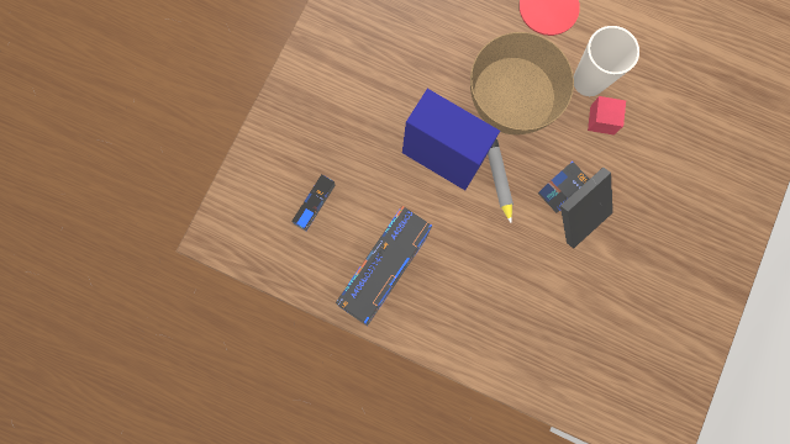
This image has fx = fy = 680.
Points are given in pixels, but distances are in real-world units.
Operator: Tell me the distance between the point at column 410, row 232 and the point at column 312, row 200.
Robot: 0.16 meters
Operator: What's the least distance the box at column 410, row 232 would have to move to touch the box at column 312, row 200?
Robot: 0.10 meters
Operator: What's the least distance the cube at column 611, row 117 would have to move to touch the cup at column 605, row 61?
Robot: 0.01 meters
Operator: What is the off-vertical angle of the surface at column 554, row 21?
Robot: 90°
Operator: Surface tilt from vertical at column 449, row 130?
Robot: 90°
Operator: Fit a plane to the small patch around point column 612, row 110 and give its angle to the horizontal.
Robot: 0°
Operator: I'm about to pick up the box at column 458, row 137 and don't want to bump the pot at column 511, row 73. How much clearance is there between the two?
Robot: 0.04 meters
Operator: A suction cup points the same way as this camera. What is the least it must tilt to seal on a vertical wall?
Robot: 79°
